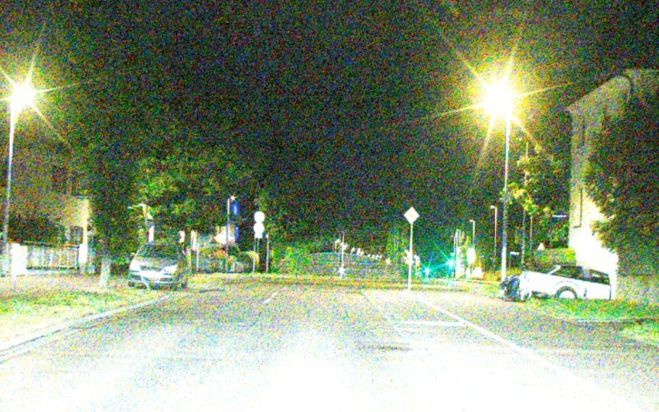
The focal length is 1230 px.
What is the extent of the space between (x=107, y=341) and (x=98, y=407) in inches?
282

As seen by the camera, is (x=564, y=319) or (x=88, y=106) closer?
(x=564, y=319)

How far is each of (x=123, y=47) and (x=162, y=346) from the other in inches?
491

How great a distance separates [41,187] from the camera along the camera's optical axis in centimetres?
6272

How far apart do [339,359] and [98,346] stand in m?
3.69

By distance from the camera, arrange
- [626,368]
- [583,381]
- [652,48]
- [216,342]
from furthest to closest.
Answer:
[652,48], [216,342], [626,368], [583,381]

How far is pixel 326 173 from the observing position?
7743 centimetres

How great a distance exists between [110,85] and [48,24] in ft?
9.83

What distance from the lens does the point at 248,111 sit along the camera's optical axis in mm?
57081

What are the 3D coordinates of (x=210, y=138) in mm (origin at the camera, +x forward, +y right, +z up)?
(48364, -4686, 2513)

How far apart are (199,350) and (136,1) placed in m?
14.5

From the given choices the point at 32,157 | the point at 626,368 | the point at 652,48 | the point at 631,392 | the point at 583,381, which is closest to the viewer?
the point at 631,392

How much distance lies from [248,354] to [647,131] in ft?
42.7

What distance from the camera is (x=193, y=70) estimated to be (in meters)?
57.6

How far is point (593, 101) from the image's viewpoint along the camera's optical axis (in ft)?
147

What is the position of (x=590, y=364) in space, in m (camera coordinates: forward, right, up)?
(16.76, 3.57, -2.06)

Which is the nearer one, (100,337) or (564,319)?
(100,337)

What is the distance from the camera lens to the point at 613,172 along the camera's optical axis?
30572mm

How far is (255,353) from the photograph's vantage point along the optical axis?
17.4 meters

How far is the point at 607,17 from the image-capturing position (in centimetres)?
4470

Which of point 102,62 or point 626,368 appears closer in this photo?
point 626,368

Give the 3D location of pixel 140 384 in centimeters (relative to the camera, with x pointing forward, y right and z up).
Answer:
(1342, -206, -186)

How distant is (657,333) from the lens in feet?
70.1
